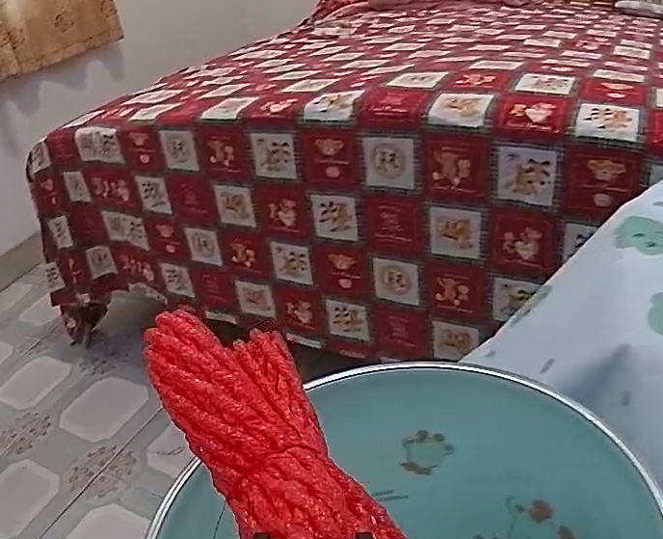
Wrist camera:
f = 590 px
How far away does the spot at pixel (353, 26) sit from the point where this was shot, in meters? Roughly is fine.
Around 1.8m.
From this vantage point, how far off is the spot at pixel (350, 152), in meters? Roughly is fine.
Around 0.9m.
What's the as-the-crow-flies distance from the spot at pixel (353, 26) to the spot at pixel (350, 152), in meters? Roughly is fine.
Around 1.1m.
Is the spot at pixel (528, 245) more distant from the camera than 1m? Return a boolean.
False
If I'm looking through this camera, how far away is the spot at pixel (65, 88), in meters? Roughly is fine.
Around 2.1m.
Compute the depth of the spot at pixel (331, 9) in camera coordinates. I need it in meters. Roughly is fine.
Around 2.3m.
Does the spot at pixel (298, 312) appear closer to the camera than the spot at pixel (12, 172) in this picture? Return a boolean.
True
